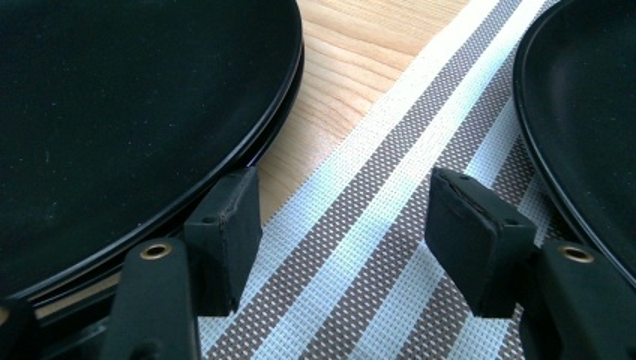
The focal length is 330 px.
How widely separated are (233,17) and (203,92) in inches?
1.80

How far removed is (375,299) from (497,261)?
4.7 cm

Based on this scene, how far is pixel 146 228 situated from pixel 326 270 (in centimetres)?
5.8

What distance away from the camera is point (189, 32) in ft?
0.517

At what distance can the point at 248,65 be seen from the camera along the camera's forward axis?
13.4 centimetres

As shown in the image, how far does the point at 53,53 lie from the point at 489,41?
0.731ft

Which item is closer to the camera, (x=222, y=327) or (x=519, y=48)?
(x=222, y=327)

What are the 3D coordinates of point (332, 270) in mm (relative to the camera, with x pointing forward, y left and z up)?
(110, -5, -31)

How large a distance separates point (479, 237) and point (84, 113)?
0.494 feet

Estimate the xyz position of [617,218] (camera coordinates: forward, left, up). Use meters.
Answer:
(0.103, -0.096, -0.012)

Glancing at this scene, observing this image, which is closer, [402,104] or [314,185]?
[314,185]

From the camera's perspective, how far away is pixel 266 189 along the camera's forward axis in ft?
0.425

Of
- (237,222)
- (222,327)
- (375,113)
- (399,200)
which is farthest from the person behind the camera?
(375,113)

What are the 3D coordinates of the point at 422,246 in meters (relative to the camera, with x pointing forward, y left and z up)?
(0.113, -0.037, -0.023)

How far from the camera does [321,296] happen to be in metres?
0.105

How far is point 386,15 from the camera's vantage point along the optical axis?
0.640 ft

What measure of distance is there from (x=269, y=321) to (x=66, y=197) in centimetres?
7.1

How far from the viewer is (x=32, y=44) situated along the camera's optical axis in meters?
0.159

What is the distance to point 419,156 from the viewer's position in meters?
0.135

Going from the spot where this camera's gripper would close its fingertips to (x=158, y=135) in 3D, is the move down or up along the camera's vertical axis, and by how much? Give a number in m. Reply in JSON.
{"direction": "up", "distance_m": 0.022}

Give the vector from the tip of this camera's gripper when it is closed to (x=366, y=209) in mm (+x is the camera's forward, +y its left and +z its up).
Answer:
(10, -10, -4)

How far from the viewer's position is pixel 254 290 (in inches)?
4.23

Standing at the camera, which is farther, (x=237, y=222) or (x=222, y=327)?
(x=222, y=327)

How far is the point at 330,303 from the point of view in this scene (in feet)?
0.341

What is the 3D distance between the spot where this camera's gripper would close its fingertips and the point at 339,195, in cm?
1.4

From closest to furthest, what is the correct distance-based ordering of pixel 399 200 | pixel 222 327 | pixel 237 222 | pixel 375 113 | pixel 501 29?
pixel 237 222 < pixel 222 327 < pixel 399 200 < pixel 375 113 < pixel 501 29

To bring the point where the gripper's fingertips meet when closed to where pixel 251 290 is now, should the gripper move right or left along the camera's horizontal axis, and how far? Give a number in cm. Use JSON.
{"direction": "left", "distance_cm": 3.1}
